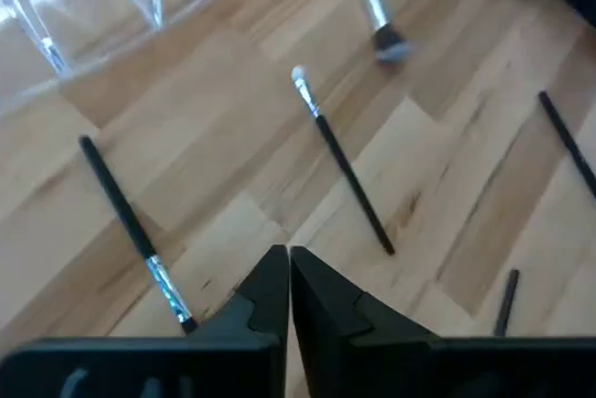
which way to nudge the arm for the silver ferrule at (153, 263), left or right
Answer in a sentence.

Relative to the gripper, the silver ferrule at (153, 263) is on the left.

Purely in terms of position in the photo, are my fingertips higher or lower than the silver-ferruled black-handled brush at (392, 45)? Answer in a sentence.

The fingertips are lower in the photo.

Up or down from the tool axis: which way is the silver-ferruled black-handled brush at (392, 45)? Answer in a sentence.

In the gripper's frame, pointing straight at the silver-ferruled black-handled brush at (392, 45) requires the gripper to move up.

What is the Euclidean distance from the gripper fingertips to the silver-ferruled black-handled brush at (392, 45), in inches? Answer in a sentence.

From the end effector fingertips to the silver-ferruled black-handled brush at (392, 45) it is 9.2 in.

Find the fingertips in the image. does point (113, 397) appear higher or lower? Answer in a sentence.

Point (113, 397) is lower in the image.

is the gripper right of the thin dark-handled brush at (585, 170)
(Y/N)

N

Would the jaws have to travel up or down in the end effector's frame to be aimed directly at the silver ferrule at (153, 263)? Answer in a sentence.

In the tool frame, the vertical direction toward the silver ferrule at (153, 263) is down.

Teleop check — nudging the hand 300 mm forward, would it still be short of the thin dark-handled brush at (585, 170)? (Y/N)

N

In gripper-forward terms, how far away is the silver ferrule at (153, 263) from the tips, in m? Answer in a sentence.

The approach depth from the fingertips to the silver ferrule at (153, 263) is about 0.087 m.

